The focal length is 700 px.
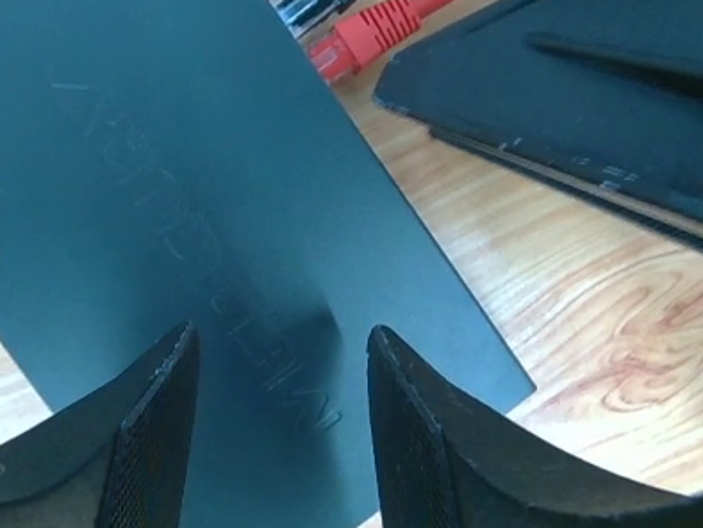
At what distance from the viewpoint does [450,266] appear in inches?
6.96

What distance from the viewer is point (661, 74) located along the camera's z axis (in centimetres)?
13.1

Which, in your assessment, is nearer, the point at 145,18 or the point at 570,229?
the point at 145,18

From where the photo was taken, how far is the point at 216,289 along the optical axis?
16.5 centimetres

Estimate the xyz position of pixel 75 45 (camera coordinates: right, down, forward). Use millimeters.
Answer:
(-65, -52, 158)

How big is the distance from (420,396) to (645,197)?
5.6cm

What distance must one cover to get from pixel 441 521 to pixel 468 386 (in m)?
0.094

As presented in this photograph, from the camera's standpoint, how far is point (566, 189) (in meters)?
0.181

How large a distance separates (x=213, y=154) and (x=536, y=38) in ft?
0.250

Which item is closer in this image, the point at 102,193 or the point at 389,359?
the point at 389,359

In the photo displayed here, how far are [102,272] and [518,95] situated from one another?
10.1cm

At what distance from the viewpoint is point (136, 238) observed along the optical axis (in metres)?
0.161

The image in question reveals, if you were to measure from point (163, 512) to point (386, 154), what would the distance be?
0.121 meters

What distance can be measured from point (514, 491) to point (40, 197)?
0.423 ft

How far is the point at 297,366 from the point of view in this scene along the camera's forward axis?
0.169m

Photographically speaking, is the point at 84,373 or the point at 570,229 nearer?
the point at 84,373

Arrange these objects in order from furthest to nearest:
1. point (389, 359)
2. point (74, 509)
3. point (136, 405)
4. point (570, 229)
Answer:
point (570, 229), point (389, 359), point (136, 405), point (74, 509)

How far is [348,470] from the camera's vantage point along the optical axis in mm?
171

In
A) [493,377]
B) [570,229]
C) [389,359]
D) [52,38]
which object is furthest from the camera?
[570,229]

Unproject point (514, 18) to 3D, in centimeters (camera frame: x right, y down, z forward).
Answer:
(3.4, -5.2, 15.0)

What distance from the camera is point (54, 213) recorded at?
0.157m

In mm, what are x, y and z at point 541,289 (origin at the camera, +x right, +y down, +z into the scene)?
(55, 7, 208)

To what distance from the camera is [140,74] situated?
0.161m
